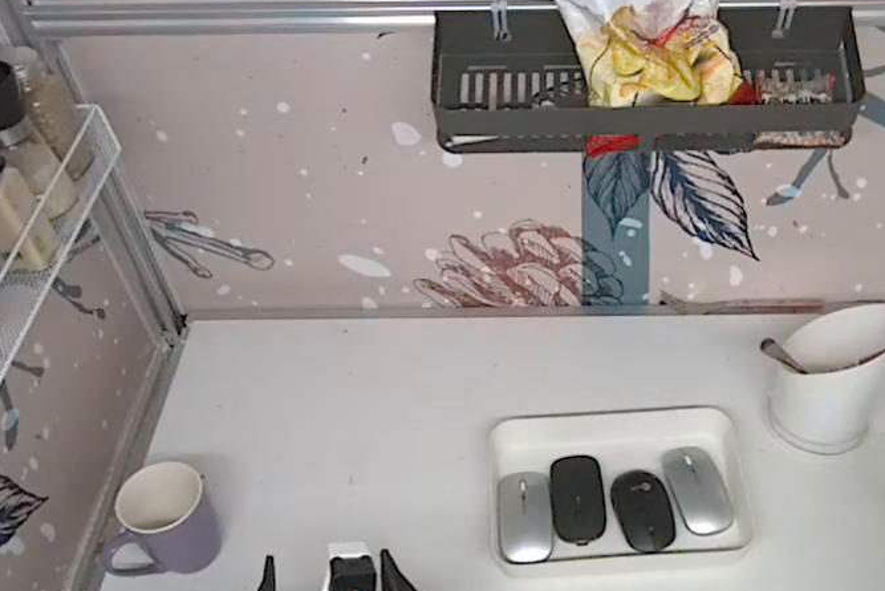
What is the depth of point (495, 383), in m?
1.169
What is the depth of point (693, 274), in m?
1.245
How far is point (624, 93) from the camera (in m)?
0.876
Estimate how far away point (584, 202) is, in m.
1.171
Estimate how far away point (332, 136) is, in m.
1.088
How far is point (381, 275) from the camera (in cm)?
123.5
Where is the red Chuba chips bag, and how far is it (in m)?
(650, 28), 0.867 m
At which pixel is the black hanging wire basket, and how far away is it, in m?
(506, 81), 0.950 m
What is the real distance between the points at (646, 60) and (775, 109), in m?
0.133
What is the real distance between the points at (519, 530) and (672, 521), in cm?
16.0
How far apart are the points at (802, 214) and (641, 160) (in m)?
0.217
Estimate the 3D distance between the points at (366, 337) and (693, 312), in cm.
42.1
